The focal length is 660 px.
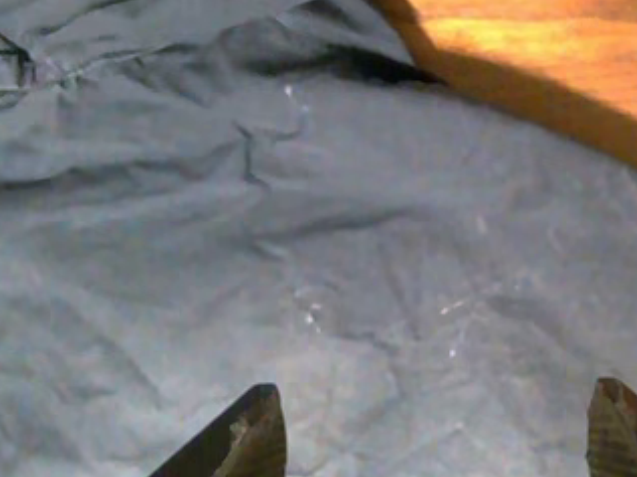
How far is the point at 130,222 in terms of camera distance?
0.29 m

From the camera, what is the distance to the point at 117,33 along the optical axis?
11.09 inches

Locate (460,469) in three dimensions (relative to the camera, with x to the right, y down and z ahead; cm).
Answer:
(5.9, 9.6, 27.1)

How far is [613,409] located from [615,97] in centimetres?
18.3

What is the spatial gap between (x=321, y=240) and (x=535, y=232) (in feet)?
0.28

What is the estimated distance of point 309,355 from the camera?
282 mm

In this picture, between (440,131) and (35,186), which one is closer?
(440,131)

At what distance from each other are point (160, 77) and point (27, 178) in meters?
0.08

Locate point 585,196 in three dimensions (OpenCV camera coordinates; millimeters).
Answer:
(102, -16, 238)

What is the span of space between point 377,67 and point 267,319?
0.11m

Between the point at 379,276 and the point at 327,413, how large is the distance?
0.06 metres

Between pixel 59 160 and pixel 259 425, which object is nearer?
pixel 259 425

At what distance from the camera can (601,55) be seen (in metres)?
0.23

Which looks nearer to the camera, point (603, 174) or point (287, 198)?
point (603, 174)

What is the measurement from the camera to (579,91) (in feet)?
0.76

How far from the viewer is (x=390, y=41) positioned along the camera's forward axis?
248mm

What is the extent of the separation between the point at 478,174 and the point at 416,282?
0.166 feet

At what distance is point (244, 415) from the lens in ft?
0.28

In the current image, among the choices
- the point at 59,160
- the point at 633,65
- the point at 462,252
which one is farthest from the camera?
the point at 59,160

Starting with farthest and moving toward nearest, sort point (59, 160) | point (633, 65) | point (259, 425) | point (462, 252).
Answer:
1. point (59, 160)
2. point (462, 252)
3. point (633, 65)
4. point (259, 425)

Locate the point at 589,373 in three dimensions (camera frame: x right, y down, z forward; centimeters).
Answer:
(10.7, 5.4, 24.9)

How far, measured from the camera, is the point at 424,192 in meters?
0.26

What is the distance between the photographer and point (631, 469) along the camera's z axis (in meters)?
0.07
